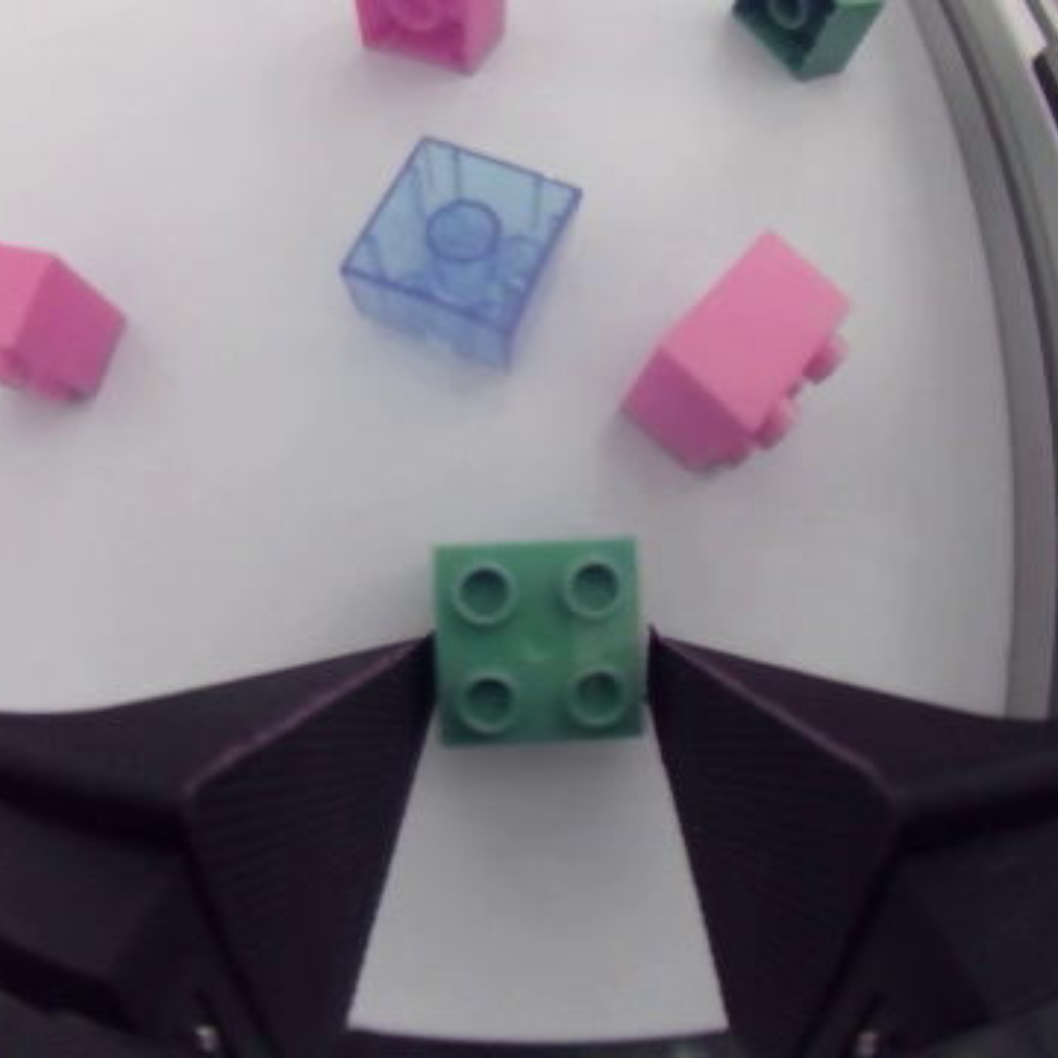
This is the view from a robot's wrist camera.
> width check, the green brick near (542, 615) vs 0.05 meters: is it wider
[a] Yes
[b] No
b
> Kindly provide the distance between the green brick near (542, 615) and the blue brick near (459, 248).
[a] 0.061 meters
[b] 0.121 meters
a
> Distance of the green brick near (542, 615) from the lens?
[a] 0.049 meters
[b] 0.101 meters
b
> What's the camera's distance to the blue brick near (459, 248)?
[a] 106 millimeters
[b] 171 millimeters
a
